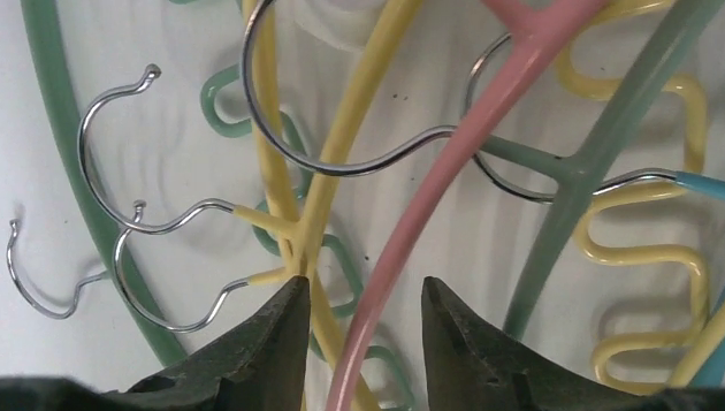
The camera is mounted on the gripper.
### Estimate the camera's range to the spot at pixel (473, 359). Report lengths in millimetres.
84 mm

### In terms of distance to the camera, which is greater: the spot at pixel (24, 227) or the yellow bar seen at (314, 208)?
the spot at pixel (24, 227)

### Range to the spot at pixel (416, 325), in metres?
0.183 m

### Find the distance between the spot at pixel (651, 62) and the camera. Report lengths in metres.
0.103 m

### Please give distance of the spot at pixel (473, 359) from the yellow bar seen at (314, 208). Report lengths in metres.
0.075 m

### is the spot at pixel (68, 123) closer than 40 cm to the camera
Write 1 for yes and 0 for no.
1

